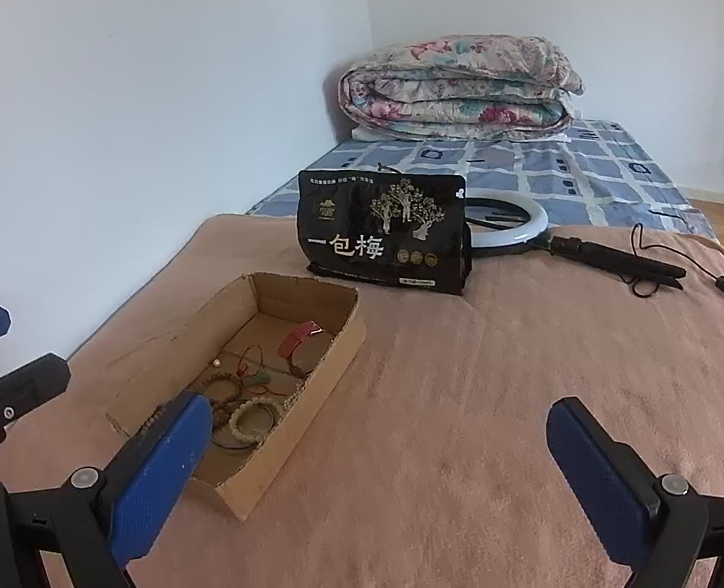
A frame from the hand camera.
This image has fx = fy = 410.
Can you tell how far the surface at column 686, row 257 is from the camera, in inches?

About 19.0 inches.

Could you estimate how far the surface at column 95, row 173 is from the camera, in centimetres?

About 51.8 centimetres.

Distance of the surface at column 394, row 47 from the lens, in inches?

About 42.4 inches.

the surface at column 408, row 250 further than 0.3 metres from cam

Yep.

